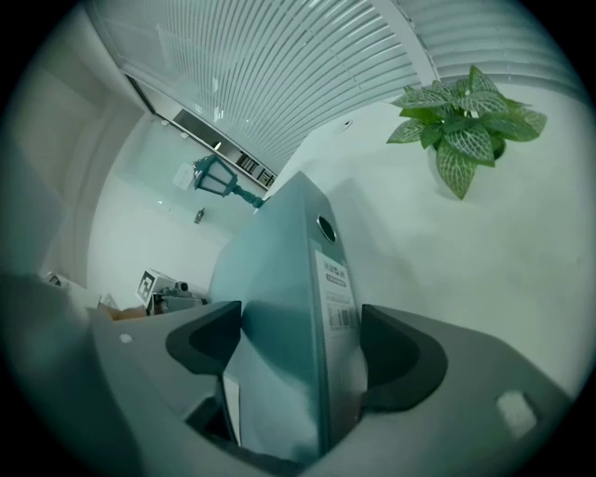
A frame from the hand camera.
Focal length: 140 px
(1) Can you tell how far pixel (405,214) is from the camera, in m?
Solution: The depth is 0.098 m.
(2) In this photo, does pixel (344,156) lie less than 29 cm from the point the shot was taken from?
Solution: yep
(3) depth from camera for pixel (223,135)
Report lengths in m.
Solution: Approximately 0.806 m.
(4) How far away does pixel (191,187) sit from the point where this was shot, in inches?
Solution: Looks like 55.3 in.
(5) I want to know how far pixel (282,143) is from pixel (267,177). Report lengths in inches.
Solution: About 60.9 in apart.
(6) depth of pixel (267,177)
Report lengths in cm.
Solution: 206.9 cm, roughly.
